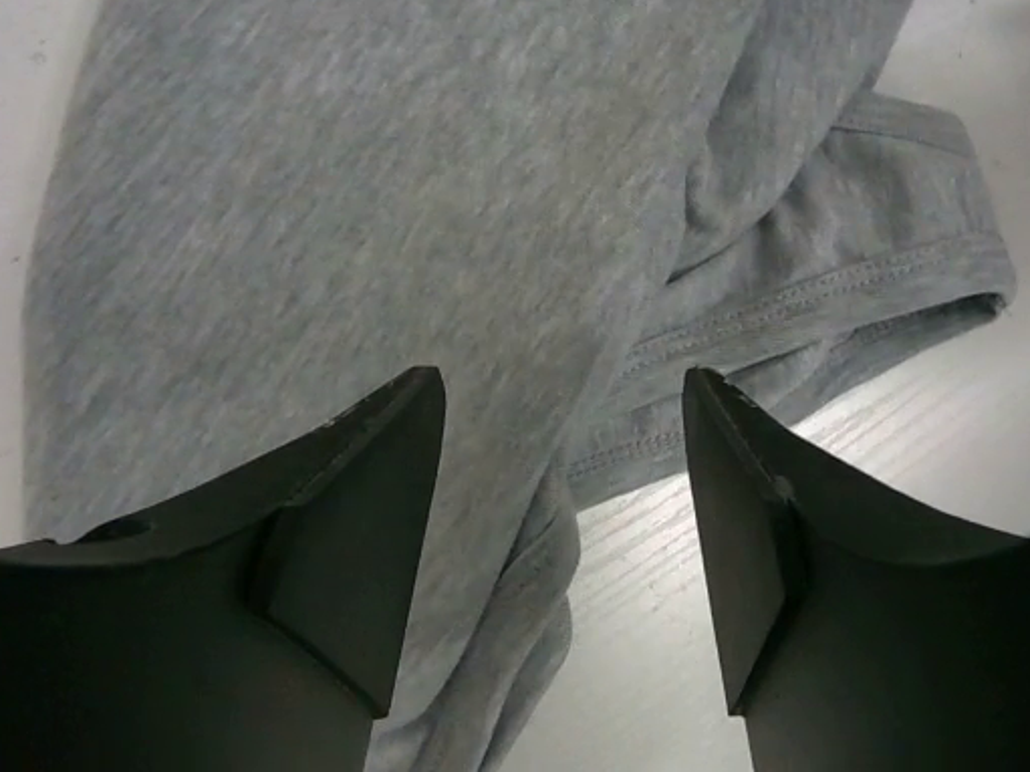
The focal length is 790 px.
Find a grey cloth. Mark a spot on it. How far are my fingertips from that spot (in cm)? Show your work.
Where the fingertips would meet: pixel (558, 387), depth ≈ 14.9 cm
Grey cloth: pixel (488, 95), depth ≈ 17.6 cm
Ahead = object depth - fingertip depth = 17.6 - 14.9 = 2.7 cm
Right of the fingertips ≈ -1.7 cm
Down from the fingertips ≈ -6.2 cm
Total distance = sqrt(ahead^2 + right^2 + down^2) = sqrt(2.7^2 + (-1.7)^2 + (-6.2)^2) = 7.0 cm
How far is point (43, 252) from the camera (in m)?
0.17
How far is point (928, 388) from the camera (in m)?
0.22
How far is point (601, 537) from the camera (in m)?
0.20
